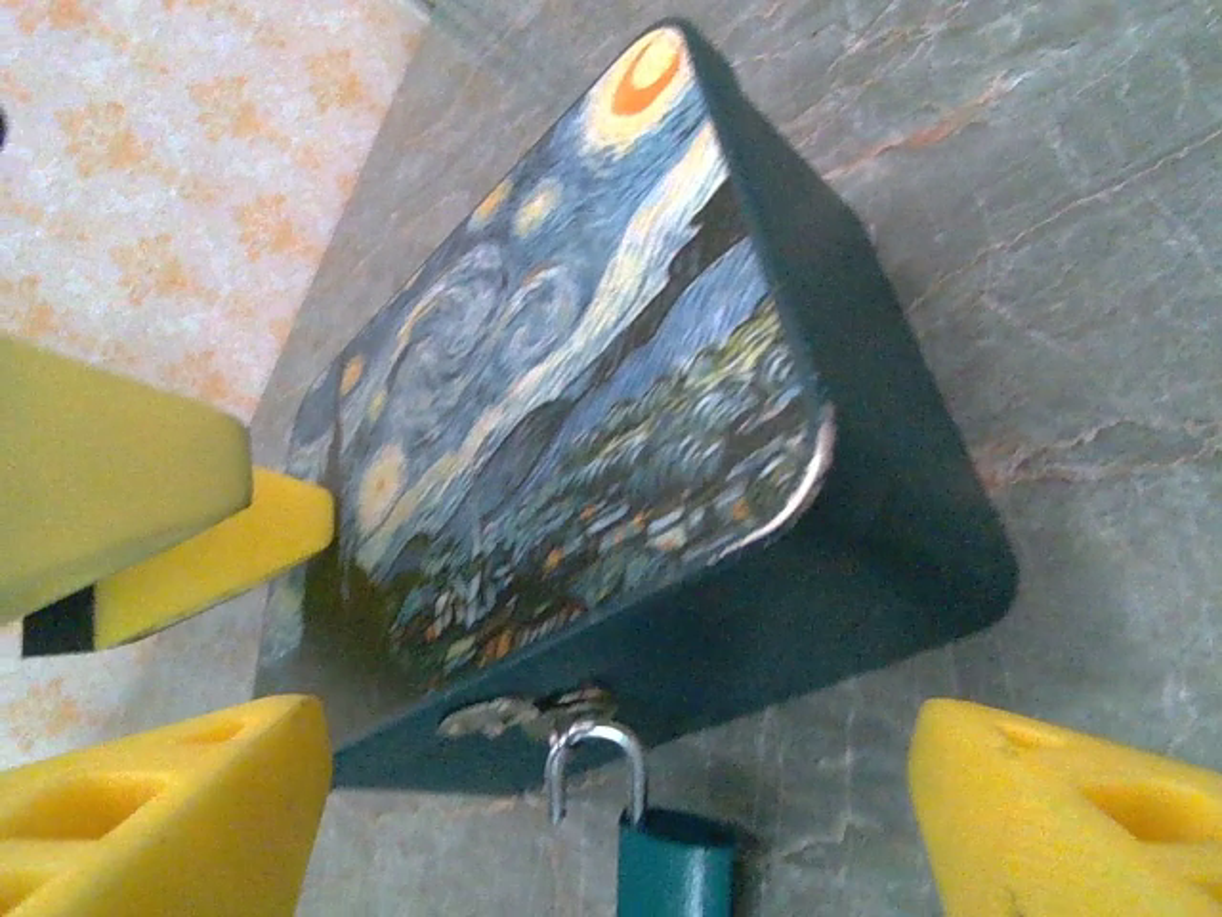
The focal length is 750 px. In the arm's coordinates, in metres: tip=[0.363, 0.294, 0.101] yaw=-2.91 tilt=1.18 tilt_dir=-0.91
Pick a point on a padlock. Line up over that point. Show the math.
Padlock: pixel (673, 866)
Where the gripper would land: (920, 789)
Error right in the picture ≈ -0.046 m
Error up in the picture ≈ -0.012 m
Picture right, in the arm's axes = (cos(yaw), sin(yaw)) = (cos(-2.91), sin(-2.91)) = (-0.973, -0.230)
Picture up, in the arm's axes = (-sin(yaw), cos(yaw)) = (0.230, -0.973)
Move = error right * picture right + error up * picture up = -0.046 * (-0.973, -0.230) + (-0.012) * (0.230, -0.973) = (0.042, 0.022) m
New position = tip + move = (0.363, 0.294) + (0.042, 0.022) = (0.405, 0.316) m
Length of the move = sqrt(0.042^2 + 0.022^2) = 0.047 m
Already lined up (within 0.02 m)? 0.047 >= 0.02, so no
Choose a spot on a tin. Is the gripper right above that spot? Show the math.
Tin: pixel (575, 440)
Where the gripper would land: (920, 789)
Error right in the picture ≈ -0.015 m
Error up in the picture ≈ 0.052 m
Picture right, in the arm's axes = (cos(yaw), sin(yaw)) = (cos(-2.91), sin(-2.91)) = (-0.973, -0.230)
Picture up, in the arm's axes = (-sin(yaw), cos(yaw)) = (0.230, -0.973)
Move = error right * picture right + error up * picture up = -0.015 * (-0.973, -0.230) + 0.052 * (0.230, -0.973) = (0.027, -0.047) m
New position = tip + move = (0.363, 0.294) + (0.027, -0.047) = (0.390, 0.247) m
Length of the move = sqrt(0.027^2 + (-0.047)^2) = 0.054 m
Lined up (within 0.02 m)? 0.054 >= 0.02, so no
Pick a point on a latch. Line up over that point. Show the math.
Latch: pixel (506, 713)
Where the gripper would land: (920, 789)
Error right in the picture ≈ -0.046 m
Error up in the picture ≈ 0.012 m
Picture right, in the arm's axes = (cos(yaw), sin(yaw)) = (cos(-2.91), sin(-2.91)) = (-0.973, -0.230)
Picture up, in the arm's axes = (-sin(yaw), cos(yaw)) = (0.230, -0.973)
Move = error right * picture right + error up * picture up = -0.046 * (-0.973, -0.230) + 0.012 * (0.230, -0.973) = (0.048, -0.001) m
New position = tip + move = (0.363, 0.294) + (0.048, -0.001) = (0.411, 0.293) m
Length of the move = sqrt(0.048^2 + (-0.001)^2) = 0.048 m
Already lined up (within 0.02 m)? 0.048 >= 0.02, so no
